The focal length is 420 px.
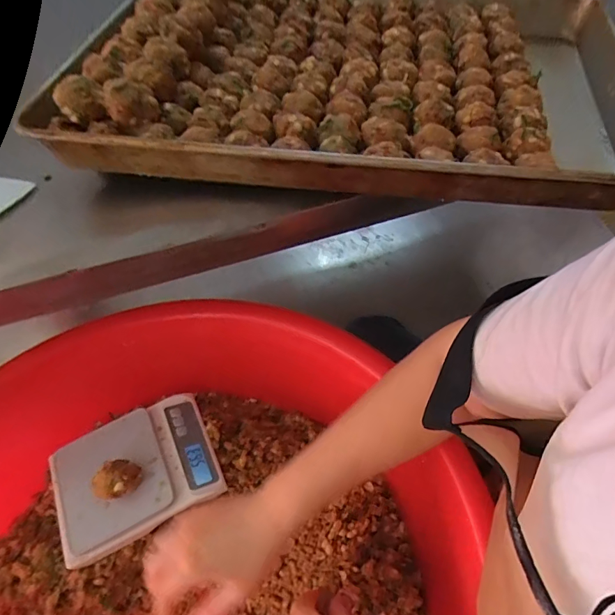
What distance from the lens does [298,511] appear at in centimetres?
36.3

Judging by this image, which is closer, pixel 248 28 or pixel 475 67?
pixel 475 67

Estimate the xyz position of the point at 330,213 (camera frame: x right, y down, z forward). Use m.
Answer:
(0.026, -0.095, 0.446)

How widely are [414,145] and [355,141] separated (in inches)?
2.26

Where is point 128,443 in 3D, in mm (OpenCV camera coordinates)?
(-222, 174, 540)

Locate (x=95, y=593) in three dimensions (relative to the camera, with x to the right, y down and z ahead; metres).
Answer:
(-0.244, 0.334, 0.485)

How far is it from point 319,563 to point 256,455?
0.154m

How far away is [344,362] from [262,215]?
0.618 ft

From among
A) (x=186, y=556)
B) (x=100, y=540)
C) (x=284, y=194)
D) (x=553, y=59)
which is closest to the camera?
(x=186, y=556)

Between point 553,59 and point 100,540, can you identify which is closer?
point 100,540

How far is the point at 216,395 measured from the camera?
0.625 metres

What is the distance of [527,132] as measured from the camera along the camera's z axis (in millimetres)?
392

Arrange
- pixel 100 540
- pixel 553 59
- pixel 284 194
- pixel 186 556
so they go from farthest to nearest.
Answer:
pixel 553 59, pixel 100 540, pixel 284 194, pixel 186 556

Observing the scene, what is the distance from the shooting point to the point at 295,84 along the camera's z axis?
0.491m

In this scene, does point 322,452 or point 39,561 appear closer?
point 322,452

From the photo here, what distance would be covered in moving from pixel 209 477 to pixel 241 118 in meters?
0.409

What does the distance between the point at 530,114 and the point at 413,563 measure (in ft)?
1.672

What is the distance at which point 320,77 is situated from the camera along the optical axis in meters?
0.495

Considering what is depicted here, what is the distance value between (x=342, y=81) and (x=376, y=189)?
159mm

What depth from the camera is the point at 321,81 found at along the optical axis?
1.607 ft

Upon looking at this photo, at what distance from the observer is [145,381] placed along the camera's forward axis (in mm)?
596

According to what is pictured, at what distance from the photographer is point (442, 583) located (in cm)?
40.8

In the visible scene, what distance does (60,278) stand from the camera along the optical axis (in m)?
0.431
